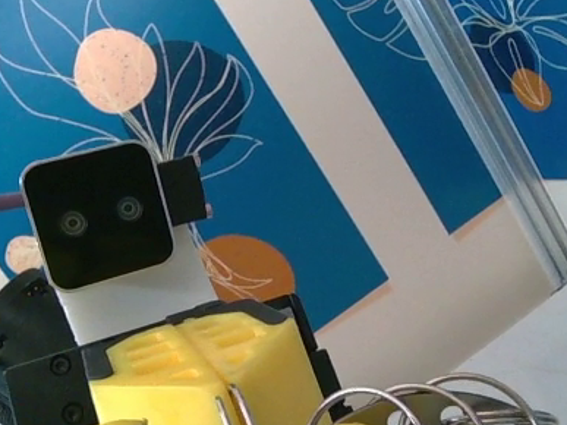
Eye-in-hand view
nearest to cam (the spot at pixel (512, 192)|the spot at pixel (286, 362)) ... the spot at pixel (286, 362)
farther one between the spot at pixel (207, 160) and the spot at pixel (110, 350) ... the spot at pixel (207, 160)
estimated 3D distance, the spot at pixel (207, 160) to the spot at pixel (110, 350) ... 607 mm
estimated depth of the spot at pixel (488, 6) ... 721 mm
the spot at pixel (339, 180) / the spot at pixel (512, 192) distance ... 254 mm
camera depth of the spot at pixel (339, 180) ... 788 mm
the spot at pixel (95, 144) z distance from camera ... 702 mm
